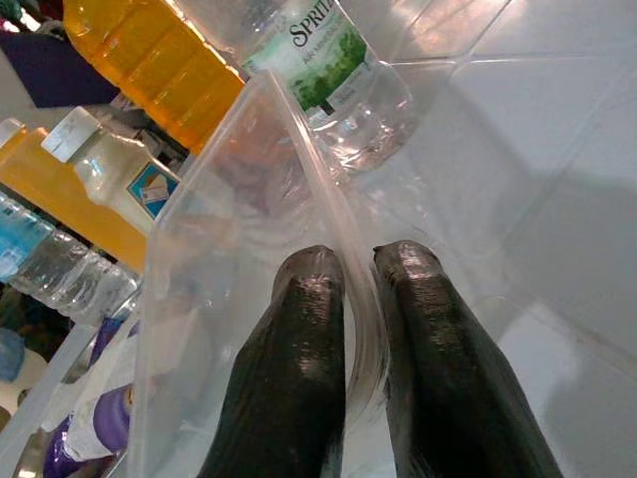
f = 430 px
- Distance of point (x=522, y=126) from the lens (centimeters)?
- approximately 17.7 cm
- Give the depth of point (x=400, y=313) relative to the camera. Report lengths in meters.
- approximately 0.073 m
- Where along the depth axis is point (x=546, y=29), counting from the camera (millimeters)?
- approximately 209 mm
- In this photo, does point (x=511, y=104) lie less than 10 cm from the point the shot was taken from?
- no
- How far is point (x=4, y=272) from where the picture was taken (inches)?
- approximately 14.4 in
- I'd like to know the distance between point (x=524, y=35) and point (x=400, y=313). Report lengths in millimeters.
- approximately 209 mm
